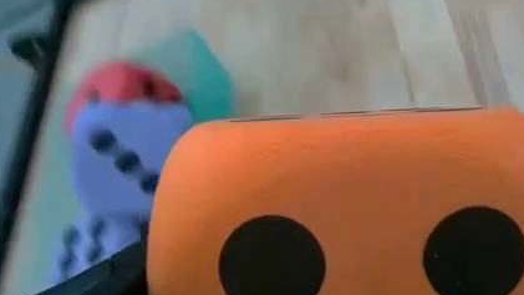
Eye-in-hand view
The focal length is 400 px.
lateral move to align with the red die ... 186 mm to the left
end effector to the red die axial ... 253 mm
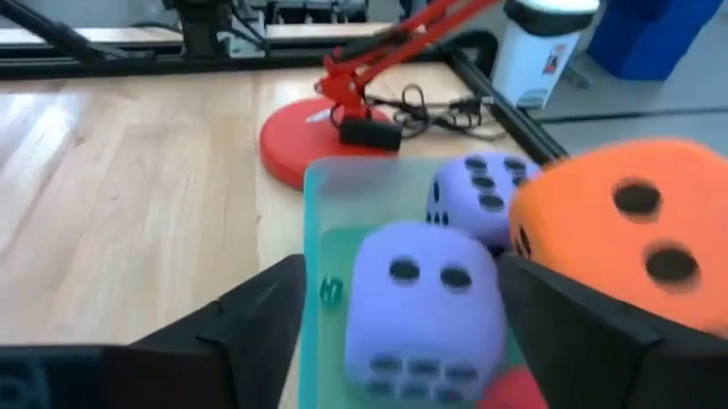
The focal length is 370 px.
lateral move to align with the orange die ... 88 mm to the right
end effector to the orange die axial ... 38 mm
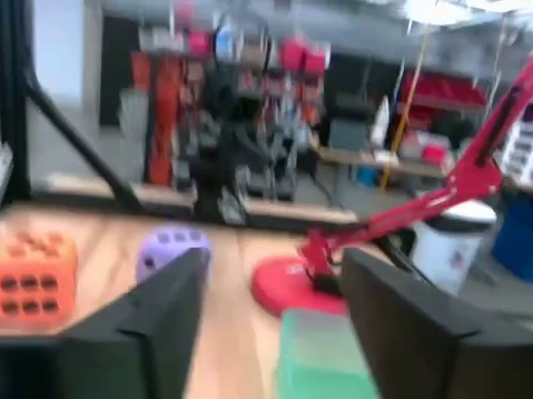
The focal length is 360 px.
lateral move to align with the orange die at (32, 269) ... 224 mm to the left
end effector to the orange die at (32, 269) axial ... 229 mm
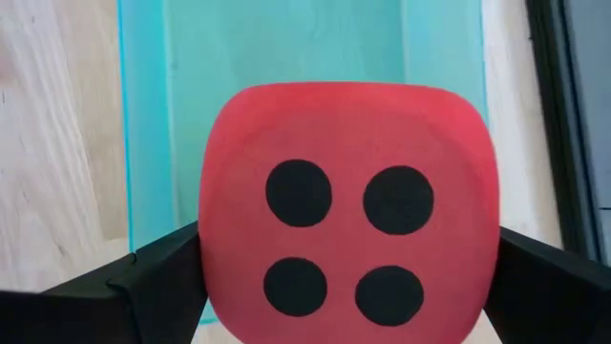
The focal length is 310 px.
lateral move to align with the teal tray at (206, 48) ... 76 mm to the left
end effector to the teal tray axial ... 121 mm
